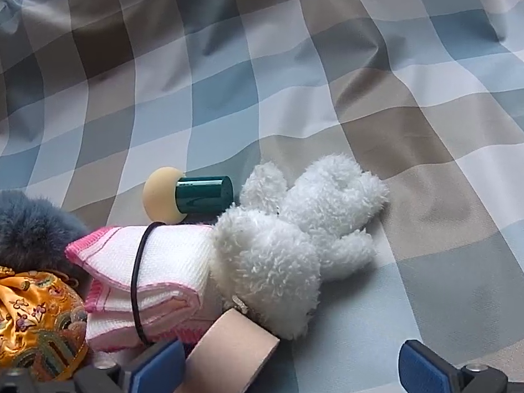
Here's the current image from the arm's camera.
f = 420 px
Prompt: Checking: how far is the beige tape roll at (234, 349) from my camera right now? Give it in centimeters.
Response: 16.6 cm

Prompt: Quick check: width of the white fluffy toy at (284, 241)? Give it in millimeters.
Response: 70 mm

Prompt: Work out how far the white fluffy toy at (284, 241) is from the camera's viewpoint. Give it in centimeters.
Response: 18.4 cm

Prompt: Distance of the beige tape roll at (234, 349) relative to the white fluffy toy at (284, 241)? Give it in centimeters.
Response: 5.2 cm

